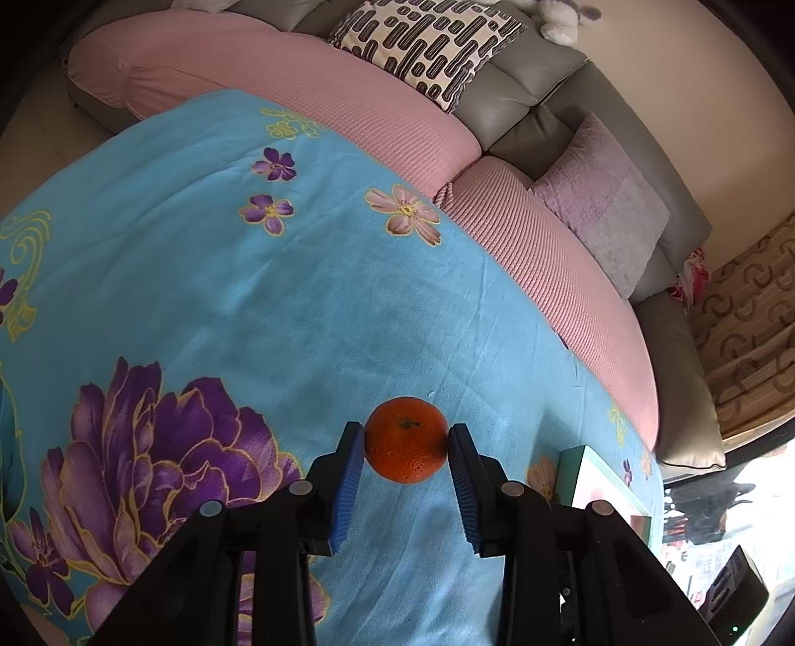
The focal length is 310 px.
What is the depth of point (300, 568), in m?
0.049
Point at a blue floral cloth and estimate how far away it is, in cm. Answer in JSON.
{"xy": [224, 285], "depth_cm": 16.3}
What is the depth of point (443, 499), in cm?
19.1
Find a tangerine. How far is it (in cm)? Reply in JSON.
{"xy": [407, 429], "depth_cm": 11.8}
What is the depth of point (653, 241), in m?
0.600
